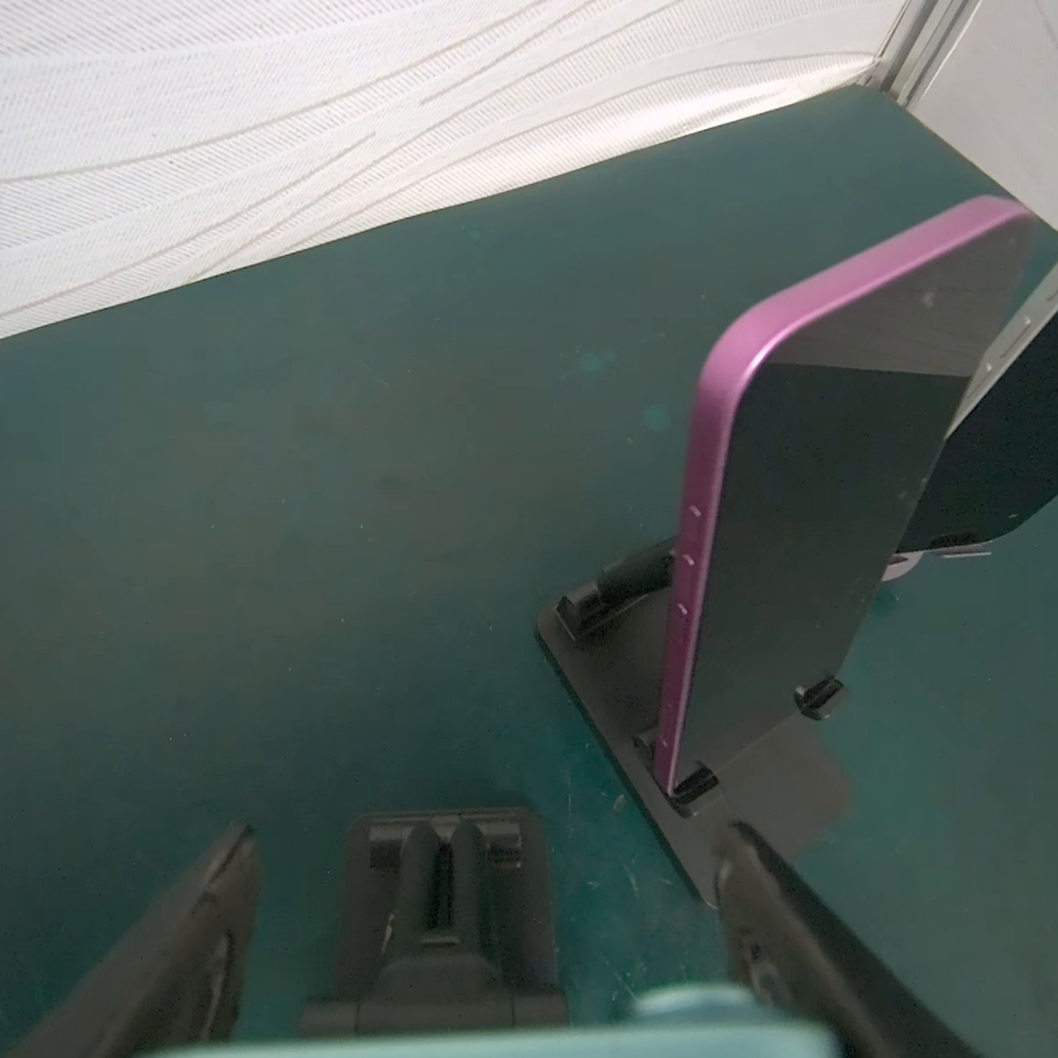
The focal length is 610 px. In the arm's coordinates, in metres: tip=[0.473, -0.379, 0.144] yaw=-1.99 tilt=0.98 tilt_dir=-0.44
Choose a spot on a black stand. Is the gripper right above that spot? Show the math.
Black stand: at (468, 959)
Going straight down, the gripper lands at: (470, 875)
Gap right in the image ≈ -0.002 m
Gap up in the image ≈ -0.014 m
Image right, in the arm's axes = (cos(yaw), sin(yaw)) = (cos(-1.99), sin(-1.99)) = (-0.407, -0.913)
Image up, in the arm's axes = (-sin(yaw), cos(yaw)) = (0.913, -0.407)
Move = gap right * image right + gap up * image up = -0.002 * (-0.407, -0.913) + (-0.014) * (0.913, -0.407) = (-0.012, 0.008) m
New position = tip + move = (0.473, -0.379) + (-0.012, 0.008) = (0.461, -0.371) m
Distance to move = sqrt((-0.012)^2 + 0.008^2) = 0.014 m
Lined up (within 0.02 m)? 0.014 < 0.02, so yes
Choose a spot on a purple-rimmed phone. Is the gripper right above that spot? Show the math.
Purple-rimmed phone: at (834, 380)
Going straight down, the gripper lands at: (470, 875)
Gap right in the image ≈ 0.056 m
Gap up in the image ≈ 0.063 m
Image right, in the arm's axes = (cos(yaw), sin(yaw)) = (cos(-1.99), sin(-1.99)) = (-0.407, -0.913)
Image up, in the arm's axes = (-sin(yaw), cos(yaw)) = (0.913, -0.407)
Move = gap right * image right + gap up * image up = 0.056 * (-0.407, -0.913) + 0.063 * (0.913, -0.407) = (0.035, -0.077) m
New position = tip + move = (0.473, -0.379) + (0.035, -0.077) = (0.508, -0.456) m
Distance to move = sqrt(0.035^2 + (-0.077)^2) = 0.085 m
Lined up (within 0.02 m)? 0.085 >= 0.02, so no
